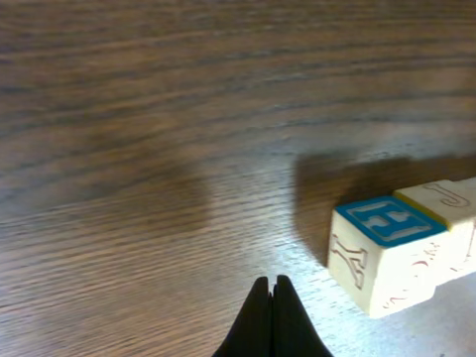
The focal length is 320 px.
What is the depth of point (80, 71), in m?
0.08
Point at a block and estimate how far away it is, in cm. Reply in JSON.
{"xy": [386, 238], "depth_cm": 10.9}
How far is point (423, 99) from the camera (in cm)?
12.6
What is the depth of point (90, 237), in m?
0.09
